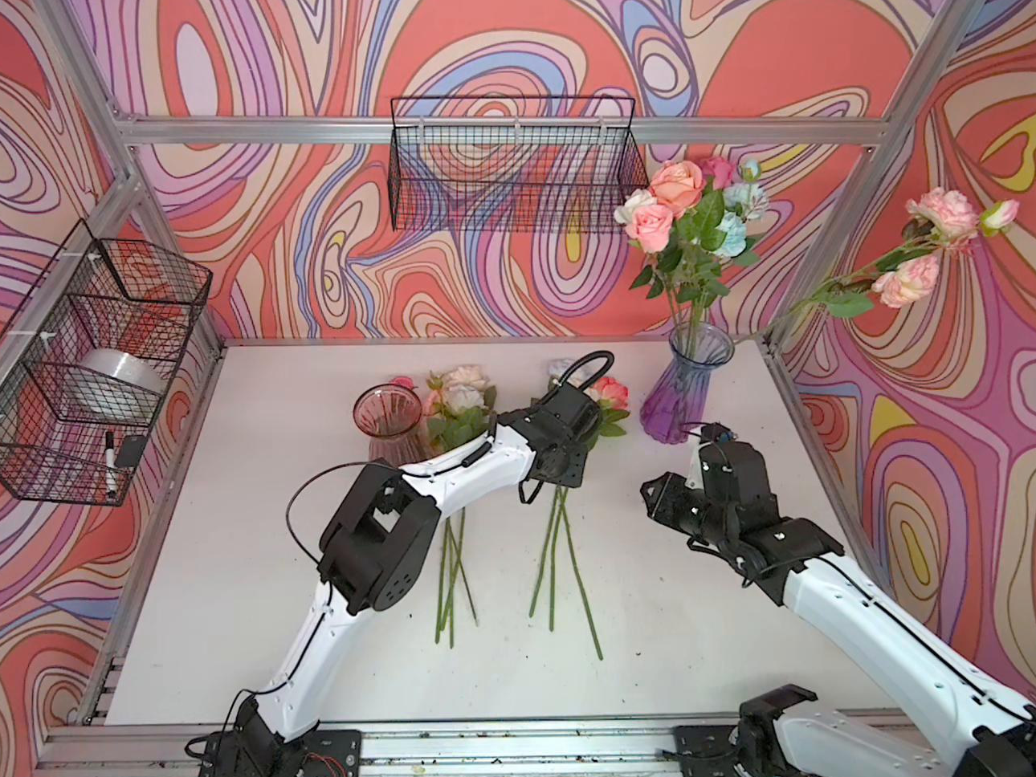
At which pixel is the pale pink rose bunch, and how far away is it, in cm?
(939, 220), 67.1 cm
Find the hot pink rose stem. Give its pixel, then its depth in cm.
(720, 172), 88.1 cm
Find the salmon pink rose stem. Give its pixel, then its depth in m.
(677, 185), 0.779 m
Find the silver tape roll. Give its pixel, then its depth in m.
(109, 370), 0.751 m
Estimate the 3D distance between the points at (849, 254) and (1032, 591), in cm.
60.4
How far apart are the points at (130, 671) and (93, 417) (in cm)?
36.6
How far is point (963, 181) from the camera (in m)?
0.804
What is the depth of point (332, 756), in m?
0.746
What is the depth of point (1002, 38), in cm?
74.7
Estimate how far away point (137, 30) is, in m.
0.819
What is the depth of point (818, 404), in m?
1.155
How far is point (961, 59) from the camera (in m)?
0.814
